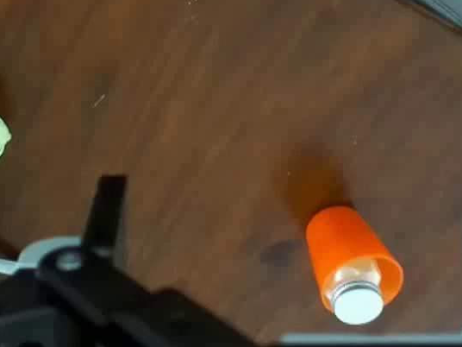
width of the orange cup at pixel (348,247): 7 cm.
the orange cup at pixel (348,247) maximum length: 11 cm.
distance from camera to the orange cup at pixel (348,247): 58 cm.
